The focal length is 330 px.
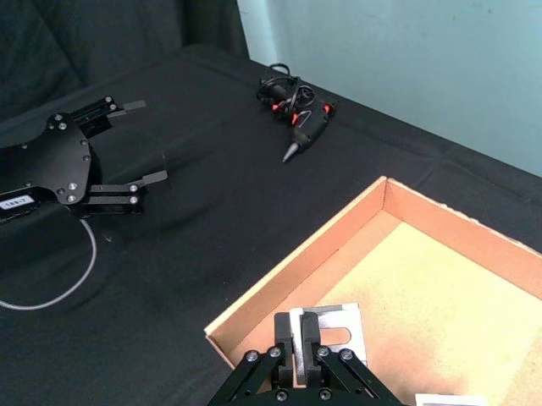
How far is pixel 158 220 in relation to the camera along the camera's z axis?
0.36 meters

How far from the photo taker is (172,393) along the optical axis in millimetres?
235

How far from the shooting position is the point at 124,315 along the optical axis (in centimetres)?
28.3

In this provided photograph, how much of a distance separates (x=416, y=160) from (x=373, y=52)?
18.33 inches

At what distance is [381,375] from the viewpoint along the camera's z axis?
22.5cm

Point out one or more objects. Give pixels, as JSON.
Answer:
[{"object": "silver angle iron", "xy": [339, 329]}]

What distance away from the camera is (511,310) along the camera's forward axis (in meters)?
0.24

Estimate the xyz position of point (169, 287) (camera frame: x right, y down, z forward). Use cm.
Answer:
(-9.0, 7.5, 29.7)

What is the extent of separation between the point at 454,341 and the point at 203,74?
0.55m

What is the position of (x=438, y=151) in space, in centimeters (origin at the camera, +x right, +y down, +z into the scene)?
(18.8, -5.8, 37.1)

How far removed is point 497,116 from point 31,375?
741 mm

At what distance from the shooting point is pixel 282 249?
31.1cm

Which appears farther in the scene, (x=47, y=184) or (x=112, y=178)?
(x=112, y=178)

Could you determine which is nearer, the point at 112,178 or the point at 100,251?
the point at 100,251

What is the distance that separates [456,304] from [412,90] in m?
0.57

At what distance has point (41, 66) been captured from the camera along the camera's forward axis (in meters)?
0.65

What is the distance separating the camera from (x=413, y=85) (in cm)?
69.5
